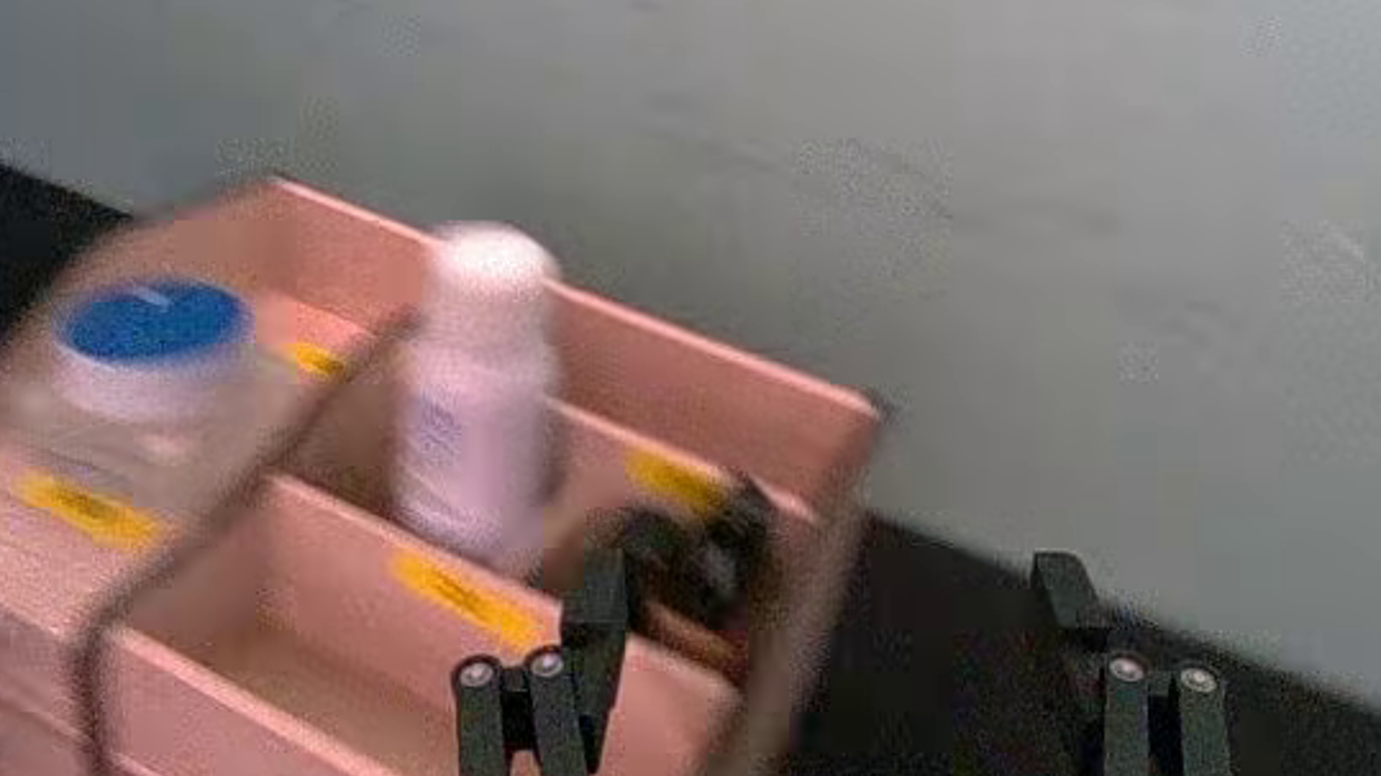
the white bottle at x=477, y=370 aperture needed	4.1 centimeters
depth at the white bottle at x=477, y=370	28.8 centimeters
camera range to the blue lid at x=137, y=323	31.2 centimeters
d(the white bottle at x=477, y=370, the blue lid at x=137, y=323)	11.7 centimeters
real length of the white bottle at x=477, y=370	10.3 centimeters
